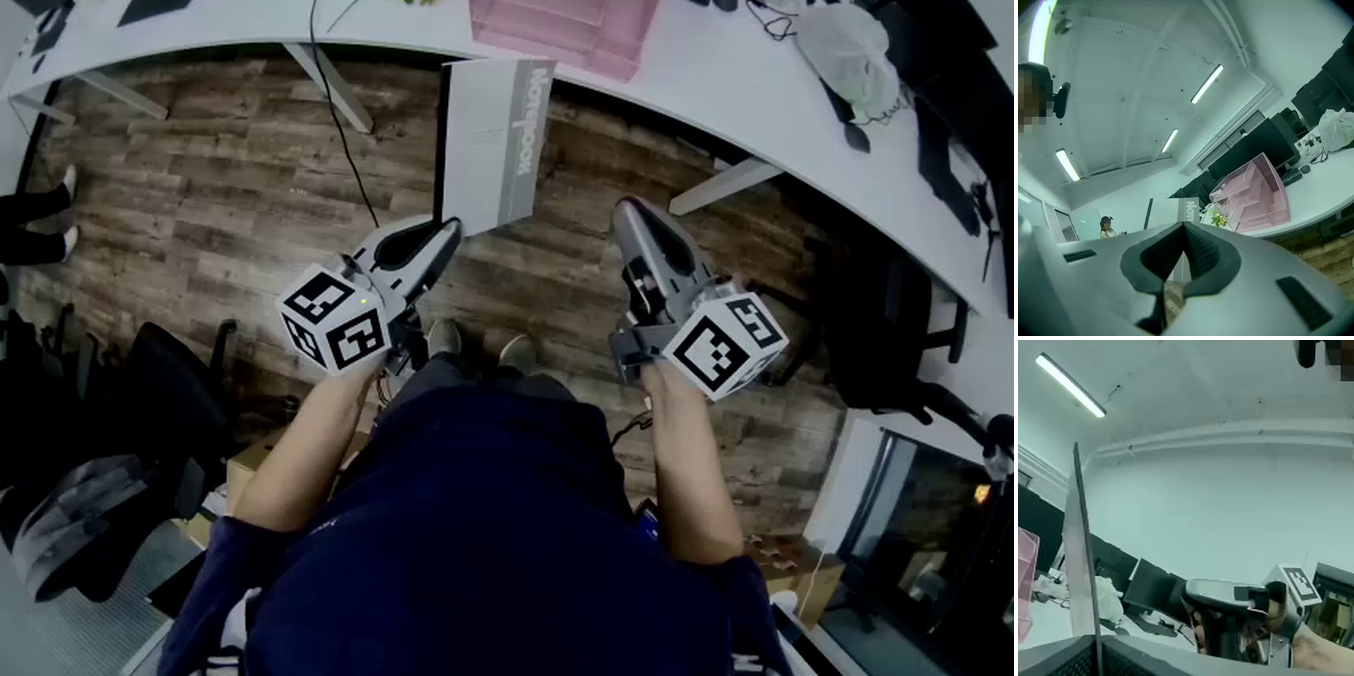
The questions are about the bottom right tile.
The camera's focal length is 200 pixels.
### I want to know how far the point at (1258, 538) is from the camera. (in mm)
2142mm

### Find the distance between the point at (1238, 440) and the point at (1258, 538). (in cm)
103.9cm

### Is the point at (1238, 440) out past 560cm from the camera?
no

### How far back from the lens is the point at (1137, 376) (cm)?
253.1cm

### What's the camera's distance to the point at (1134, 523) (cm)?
281.8cm

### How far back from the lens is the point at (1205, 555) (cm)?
224.6cm

